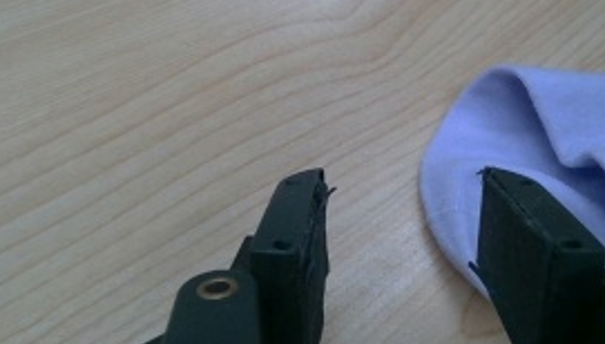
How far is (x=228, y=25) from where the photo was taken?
194mm

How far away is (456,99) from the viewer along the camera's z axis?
169 millimetres

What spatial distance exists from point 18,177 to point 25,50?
0.057 meters

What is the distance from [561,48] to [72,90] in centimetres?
18.2

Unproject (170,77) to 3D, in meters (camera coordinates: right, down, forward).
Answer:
(-0.047, -0.034, 0.182)

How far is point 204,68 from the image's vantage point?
18.3cm

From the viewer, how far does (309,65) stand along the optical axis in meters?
0.181

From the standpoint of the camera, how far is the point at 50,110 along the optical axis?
0.582ft

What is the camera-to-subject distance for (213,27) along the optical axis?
194 millimetres

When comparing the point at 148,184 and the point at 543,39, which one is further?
the point at 543,39

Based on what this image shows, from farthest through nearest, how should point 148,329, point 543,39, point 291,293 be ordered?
point 543,39
point 148,329
point 291,293

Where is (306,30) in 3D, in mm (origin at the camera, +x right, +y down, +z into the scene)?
(2, -55, 190)

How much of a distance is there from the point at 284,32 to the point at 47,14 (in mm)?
94

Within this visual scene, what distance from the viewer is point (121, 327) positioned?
0.450ft

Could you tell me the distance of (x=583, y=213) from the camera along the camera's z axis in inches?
5.15

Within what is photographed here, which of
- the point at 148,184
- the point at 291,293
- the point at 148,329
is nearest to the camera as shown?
the point at 291,293

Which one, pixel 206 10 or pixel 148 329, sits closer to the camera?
pixel 148 329

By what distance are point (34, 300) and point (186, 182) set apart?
0.173ft

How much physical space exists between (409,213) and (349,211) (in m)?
0.019

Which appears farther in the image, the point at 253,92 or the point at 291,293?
the point at 253,92

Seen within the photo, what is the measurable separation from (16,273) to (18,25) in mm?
104

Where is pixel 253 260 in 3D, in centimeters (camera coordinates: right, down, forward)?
(-0.7, 1.3, 7.3)

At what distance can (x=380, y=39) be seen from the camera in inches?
7.30
